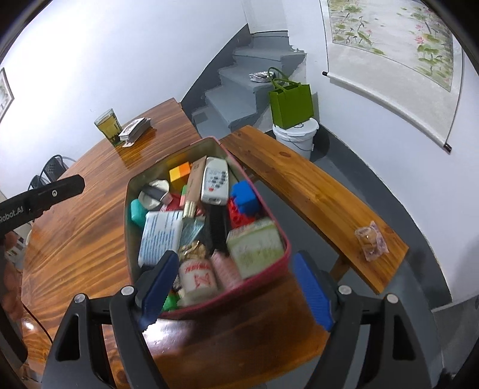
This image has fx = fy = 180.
the white remote measured width: 4 cm
distant one of the green bag, the white remote: The green bag
